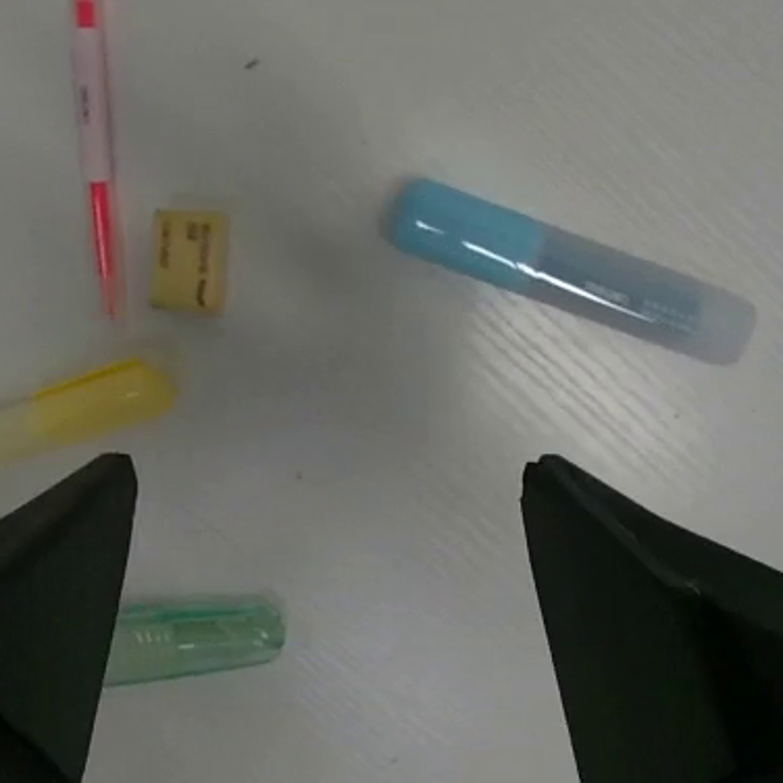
Question: From the camera's view, which way should the yellow marker seen at (28, 423) be slid if it is meant to get closer to the green marker seen at (194, 640) sideways: left or right?
Answer: right

Question: Taking the top-left corner as the origin, which would have the minimum y pixel coordinate, the green marker seen at (194, 640) or the yellow marker seen at (28, 423)?
Answer: the yellow marker

Question: To hold on to the green marker seen at (194, 640) with a single half-width crop, which side should I cut away, right or left?
Answer: right

